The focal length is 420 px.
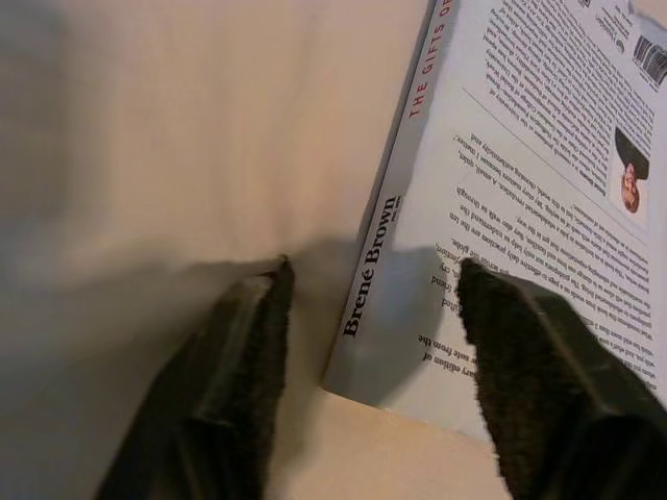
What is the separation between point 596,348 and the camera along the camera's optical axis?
67 millimetres

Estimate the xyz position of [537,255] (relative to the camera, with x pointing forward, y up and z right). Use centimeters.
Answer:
(13.6, -0.3, 6.7)

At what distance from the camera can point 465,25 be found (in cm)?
12.7

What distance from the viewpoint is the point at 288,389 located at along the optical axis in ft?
0.311

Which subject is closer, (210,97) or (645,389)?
(645,389)

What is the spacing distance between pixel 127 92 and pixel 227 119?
0.020 m

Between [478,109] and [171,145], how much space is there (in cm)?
9.1

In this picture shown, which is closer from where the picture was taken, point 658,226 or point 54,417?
point 54,417

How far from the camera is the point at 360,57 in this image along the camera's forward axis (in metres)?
0.110

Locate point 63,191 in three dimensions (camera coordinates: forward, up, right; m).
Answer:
(0.073, 0.010, -0.048)

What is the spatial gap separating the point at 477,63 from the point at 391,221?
0.207 feet

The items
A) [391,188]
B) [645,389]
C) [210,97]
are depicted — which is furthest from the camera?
[391,188]

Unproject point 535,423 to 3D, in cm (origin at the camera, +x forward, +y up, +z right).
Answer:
(6.8, -2.9, 3.3)

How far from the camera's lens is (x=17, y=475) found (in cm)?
6.6

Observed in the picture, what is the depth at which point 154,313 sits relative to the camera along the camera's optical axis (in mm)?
79

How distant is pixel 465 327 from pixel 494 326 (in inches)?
0.81

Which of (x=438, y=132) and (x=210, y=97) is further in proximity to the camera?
(x=438, y=132)

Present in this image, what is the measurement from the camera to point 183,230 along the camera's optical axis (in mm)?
84

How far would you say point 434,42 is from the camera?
4.86 inches

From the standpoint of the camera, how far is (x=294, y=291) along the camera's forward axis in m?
0.098

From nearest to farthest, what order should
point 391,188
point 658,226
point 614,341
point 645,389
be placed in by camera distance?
point 645,389
point 391,188
point 614,341
point 658,226

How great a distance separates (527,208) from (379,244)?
6.1cm

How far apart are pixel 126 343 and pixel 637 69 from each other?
0.787ft
